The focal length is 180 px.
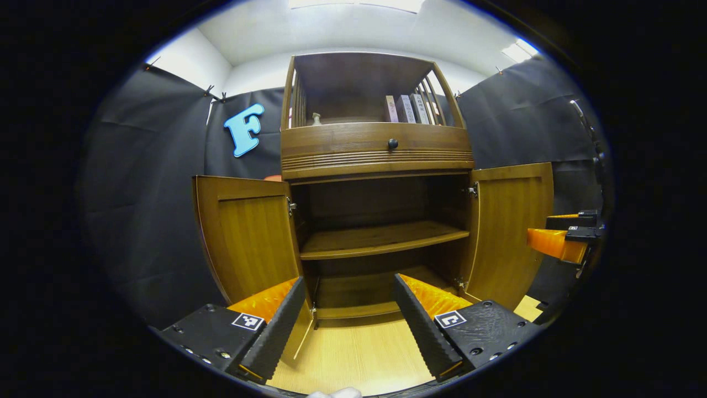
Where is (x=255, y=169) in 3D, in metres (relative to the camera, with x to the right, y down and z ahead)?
(-0.481, -0.180, 0.780)

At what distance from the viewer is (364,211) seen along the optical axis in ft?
2.469

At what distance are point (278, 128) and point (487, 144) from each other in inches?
48.92

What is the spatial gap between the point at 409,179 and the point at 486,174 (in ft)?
1.307

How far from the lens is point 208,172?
0.671 metres

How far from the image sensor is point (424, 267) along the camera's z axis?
2.403 ft

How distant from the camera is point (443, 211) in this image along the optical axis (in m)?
0.617

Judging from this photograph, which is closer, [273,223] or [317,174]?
[273,223]

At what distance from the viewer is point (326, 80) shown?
56.8 cm

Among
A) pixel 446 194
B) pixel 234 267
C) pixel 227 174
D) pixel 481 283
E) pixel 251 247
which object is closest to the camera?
pixel 234 267

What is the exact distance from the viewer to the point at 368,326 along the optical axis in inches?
19.16

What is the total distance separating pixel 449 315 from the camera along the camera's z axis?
0.066 m

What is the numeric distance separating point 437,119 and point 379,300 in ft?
2.608

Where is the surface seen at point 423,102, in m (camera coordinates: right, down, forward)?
(0.302, -0.473, 0.590)

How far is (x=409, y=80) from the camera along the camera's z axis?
0.573m

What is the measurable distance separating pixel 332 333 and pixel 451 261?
0.529m

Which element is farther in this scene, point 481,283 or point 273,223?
point 481,283

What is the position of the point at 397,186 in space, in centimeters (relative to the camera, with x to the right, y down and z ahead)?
(20.0, -7.4, 74.7)

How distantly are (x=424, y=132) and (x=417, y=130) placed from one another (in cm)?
2.0

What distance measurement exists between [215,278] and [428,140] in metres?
0.530

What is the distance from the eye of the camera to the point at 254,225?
0.797 feet

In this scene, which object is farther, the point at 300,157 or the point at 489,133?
the point at 489,133

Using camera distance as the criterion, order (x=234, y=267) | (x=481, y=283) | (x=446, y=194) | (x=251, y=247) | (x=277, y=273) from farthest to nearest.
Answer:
(x=446, y=194)
(x=481, y=283)
(x=277, y=273)
(x=251, y=247)
(x=234, y=267)
